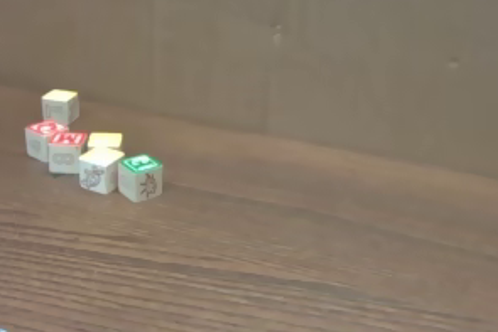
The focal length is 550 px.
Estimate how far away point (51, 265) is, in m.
0.397
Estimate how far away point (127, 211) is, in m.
0.472
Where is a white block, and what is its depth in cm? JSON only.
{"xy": [139, 169], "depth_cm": 47.6}
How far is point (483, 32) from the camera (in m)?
0.549
